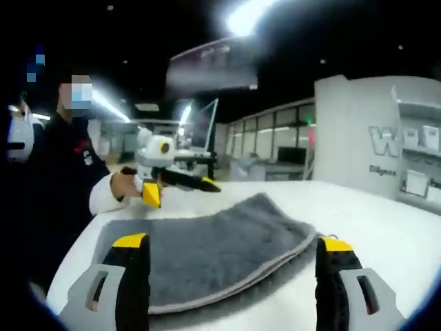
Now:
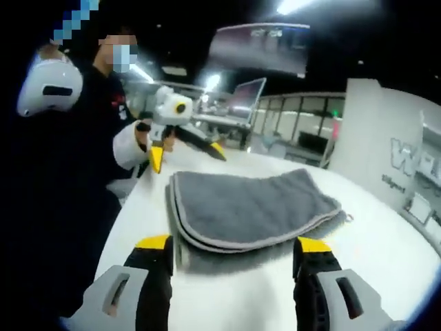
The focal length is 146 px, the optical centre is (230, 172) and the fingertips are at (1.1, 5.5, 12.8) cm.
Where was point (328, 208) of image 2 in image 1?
[294, 241]
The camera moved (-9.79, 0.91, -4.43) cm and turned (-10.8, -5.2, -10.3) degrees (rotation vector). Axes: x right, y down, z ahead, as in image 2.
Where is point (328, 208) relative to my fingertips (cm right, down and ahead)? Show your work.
In image 1: (294, 241)
Lens distortion: too large to triangulate
Depth by eye ≈ 22.8 cm
Right of the camera ≈ 18.7 cm
Down from the camera ≈ 7.0 cm
From the fingertips = (right, down, depth) - fingertips = (18.7, 7.0, 22.8) - (1.1, 5.5, 12.8) = (17.6, 1.5, 10.0) cm
Between the fingers? no
